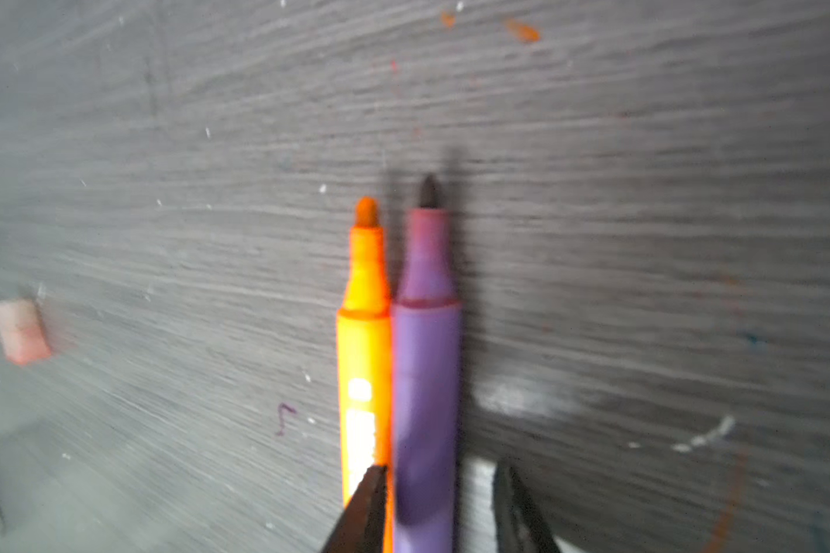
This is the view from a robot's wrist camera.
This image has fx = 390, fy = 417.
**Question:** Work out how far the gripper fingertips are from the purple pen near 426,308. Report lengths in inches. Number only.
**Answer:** 1.6

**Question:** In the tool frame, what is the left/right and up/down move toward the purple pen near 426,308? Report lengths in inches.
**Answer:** 0.1 left and 1.6 up

